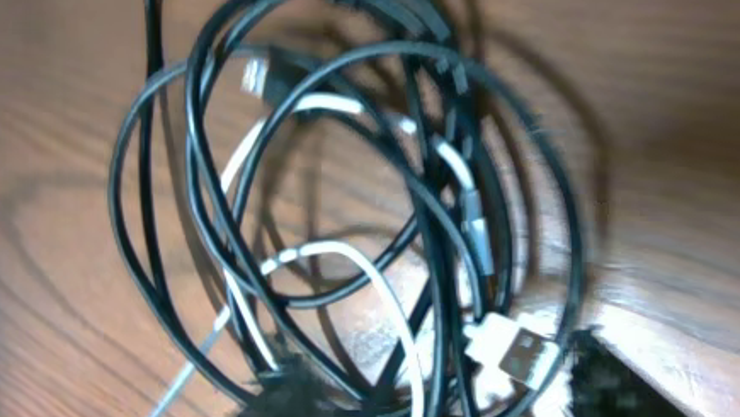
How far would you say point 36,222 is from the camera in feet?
0.93

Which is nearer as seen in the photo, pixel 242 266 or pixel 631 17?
pixel 631 17

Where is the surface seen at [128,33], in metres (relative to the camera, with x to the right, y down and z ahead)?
(-0.101, -0.074, 0.242)

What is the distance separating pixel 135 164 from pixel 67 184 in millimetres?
47

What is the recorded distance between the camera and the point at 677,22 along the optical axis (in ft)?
0.45

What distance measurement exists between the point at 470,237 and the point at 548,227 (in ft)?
0.08

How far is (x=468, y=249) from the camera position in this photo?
156 mm

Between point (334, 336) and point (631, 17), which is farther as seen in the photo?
point (334, 336)

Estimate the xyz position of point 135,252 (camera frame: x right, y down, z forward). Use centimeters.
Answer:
(-10.0, 1.9, 24.9)

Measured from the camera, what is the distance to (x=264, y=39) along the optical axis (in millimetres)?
205

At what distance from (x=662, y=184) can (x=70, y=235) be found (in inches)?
10.01

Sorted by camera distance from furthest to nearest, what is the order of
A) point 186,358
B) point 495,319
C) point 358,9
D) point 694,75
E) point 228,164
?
point 186,358 → point 228,164 → point 358,9 → point 495,319 → point 694,75

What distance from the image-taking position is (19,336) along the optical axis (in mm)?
298

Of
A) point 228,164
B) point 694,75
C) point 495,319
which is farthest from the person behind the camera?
point 228,164

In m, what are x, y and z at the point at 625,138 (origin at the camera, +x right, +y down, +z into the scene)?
(0.070, -0.019, 0.144)

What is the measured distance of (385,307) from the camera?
187 mm

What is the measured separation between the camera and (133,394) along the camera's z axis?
0.839 ft

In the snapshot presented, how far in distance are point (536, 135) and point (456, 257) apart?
0.04 metres

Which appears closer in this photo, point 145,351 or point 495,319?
point 495,319

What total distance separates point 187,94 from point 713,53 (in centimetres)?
15.6

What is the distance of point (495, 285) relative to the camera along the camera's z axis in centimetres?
16.4

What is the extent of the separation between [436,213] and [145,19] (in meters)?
0.15

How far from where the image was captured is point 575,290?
15.1 cm
